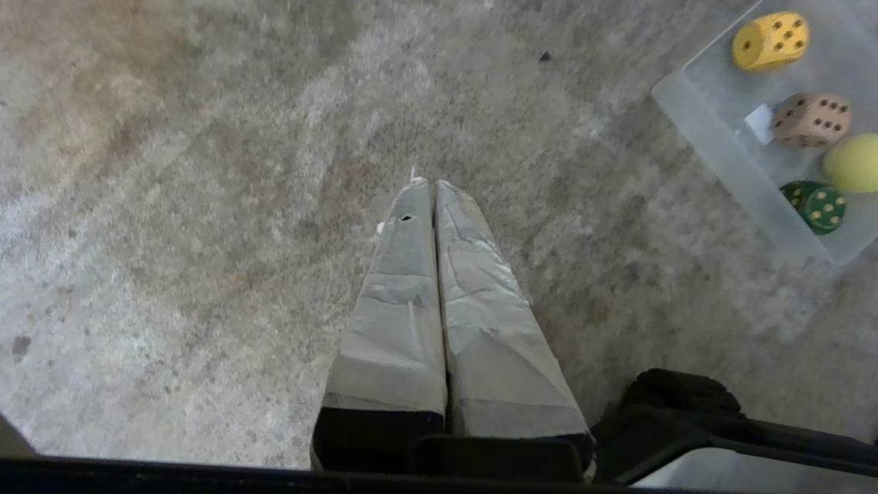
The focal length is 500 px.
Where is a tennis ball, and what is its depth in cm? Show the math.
Location: (852, 163)
Edges: (849, 137), (849, 193)
Size in the image = 193 - 137 = 56 px
Physical size: about 6.2 cm
Depth = focal length * physical size / size in the image = 500 * 6.2 / 56 = 55.4 cm
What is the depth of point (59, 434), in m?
0.565
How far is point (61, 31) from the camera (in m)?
0.563
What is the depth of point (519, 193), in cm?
58.1
